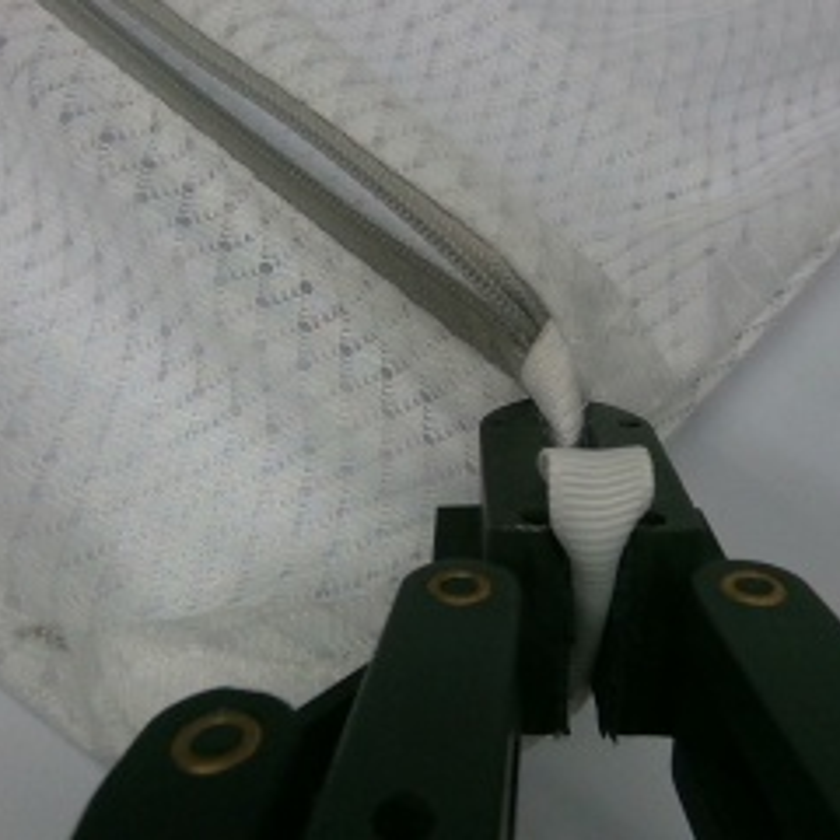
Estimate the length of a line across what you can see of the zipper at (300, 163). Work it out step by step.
True span ~ 1.3 cm
Edges: (277, 194), (331, 125)
Span in pixels = sqrt((331 - 277)**2 + (194 - 125)**2) = 88 px
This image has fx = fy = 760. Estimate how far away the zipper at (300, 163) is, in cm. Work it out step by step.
Depth = focal length * true span / span in pixels = 760 * 1.3 / 88 = 11.2 cm
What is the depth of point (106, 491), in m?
0.094
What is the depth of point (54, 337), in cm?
9.9
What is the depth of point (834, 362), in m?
0.142
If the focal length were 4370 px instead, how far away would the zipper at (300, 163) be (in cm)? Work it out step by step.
Depth = focal length * true span / span in pixels = 4370 * 1.3 / 88 = 64.6 cm
